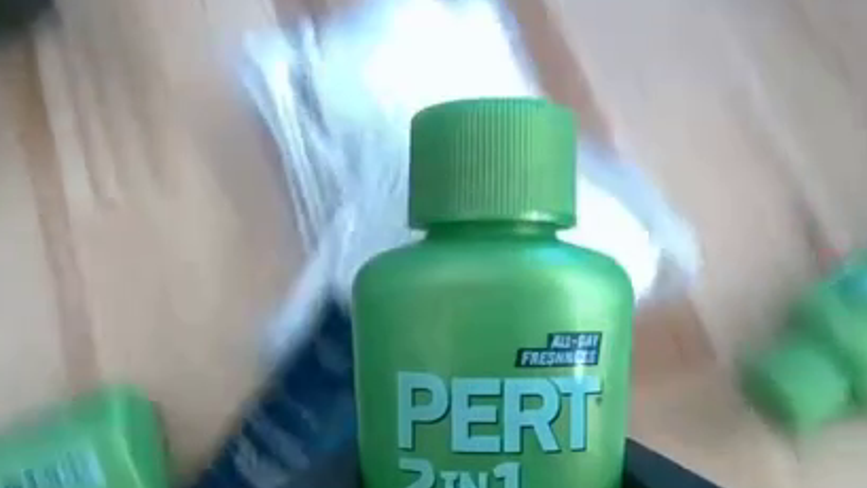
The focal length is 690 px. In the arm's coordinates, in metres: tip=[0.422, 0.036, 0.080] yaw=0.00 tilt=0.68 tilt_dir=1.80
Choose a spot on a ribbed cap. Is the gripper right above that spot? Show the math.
Ribbed cap: at (492, 143)
Where the gripper would land: (491, 458)
Error right in the picture ≈ 0.004 m
Error up in the picture ≈ 0.033 m
Picture right, in the arm's axes = (cos(yaw), sin(yaw)) = (cos(0.00), sin(0.00)) = (1.000, 0.000)
Picture up, in the arm's axes = (-sin(yaw), cos(yaw)) = (0.000, 1.000)
Move = error right × picture right + error up × picture up = 0.004 × (1.000, 0.000) + 0.033 × (0.000, 1.000) = (0.004, 0.033) m
New position = tip + move = (0.422, 0.036) + (0.004, 0.033) = (0.426, 0.069) m
Distance to move = √(0.004² + 0.033²) = 0.033 m
Lined up (within 0.02 m)? 0.033 ≥ 0.02, so no
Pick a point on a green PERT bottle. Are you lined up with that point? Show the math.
Green PERT bottle: at (492, 308)
Where the gripper would land: (491, 458)
Error right in the picture ≈ 0.003 m
Error up in the picture ≈ 0.013 m
Picture right, in the arm's axes = (cos(yaw), sin(yaw)) = (cos(0.00), sin(0.00)) = (1.000, 0.000)
Picture up, in the arm's axes = (-sin(yaw), cos(yaw)) = (0.000, 1.000)
Move = error right × picture right + error up × picture up = 0.003 × (1.000, 0.000) + 0.013 × (0.000, 1.000) = (0.003, 0.013) m
New position = tip + move = (0.422, 0.036) + (0.003, 0.013) = (0.425, 0.049) m
Distance to move = √(0.003² + 0.013²) = 0.013 m
Lined up (within 0.02 m)? 0.013 < 0.02, so yes
